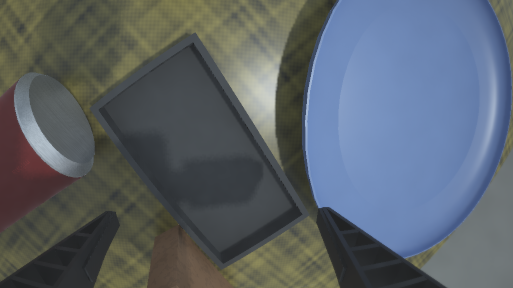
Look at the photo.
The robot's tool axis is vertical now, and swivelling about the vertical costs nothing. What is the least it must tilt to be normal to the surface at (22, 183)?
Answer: 29 deg
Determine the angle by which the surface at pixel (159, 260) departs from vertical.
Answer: 0 deg
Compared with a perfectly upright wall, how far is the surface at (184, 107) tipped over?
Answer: 90 deg
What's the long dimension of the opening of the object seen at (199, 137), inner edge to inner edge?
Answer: 10.9 cm
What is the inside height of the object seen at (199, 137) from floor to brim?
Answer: 1.0 cm
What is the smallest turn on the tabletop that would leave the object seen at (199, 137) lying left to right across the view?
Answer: 59 deg
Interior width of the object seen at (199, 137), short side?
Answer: 5.5 cm
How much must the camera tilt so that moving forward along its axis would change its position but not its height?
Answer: 70 deg
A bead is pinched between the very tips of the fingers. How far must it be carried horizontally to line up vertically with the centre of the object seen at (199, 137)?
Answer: 1.0 cm
